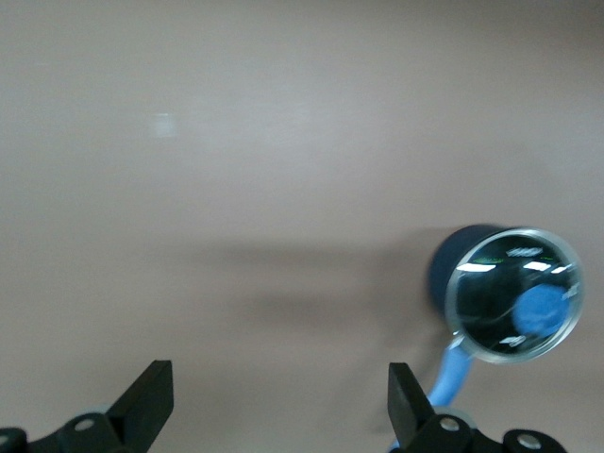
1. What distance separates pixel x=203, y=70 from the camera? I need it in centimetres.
~46.5 cm
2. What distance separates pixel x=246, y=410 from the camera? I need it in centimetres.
~55.0 cm
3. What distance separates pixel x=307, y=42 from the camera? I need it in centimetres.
~46.5 cm
